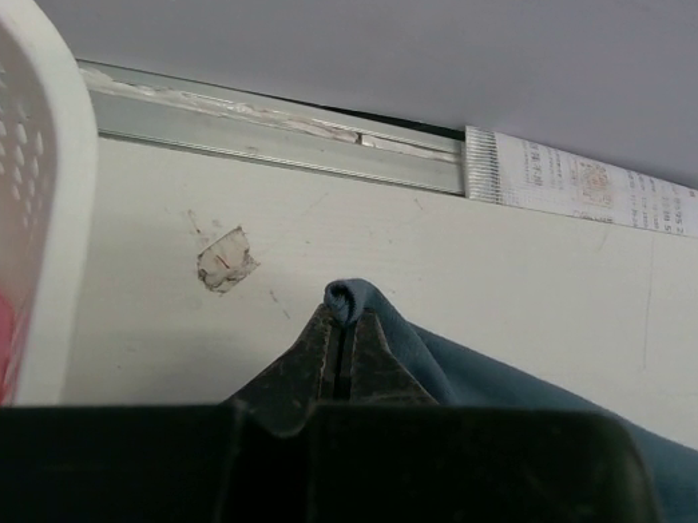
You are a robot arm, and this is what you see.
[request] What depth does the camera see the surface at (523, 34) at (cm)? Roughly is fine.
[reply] I'd estimate 25 cm.
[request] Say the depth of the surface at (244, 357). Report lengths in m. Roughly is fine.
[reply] About 0.23 m.
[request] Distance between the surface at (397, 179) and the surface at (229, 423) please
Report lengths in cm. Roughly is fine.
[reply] About 29 cm, straight-line.
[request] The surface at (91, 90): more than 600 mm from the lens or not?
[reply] No.
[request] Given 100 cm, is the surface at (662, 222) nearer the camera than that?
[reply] Yes.
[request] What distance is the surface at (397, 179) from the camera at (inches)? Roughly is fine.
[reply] It's 13 in away.
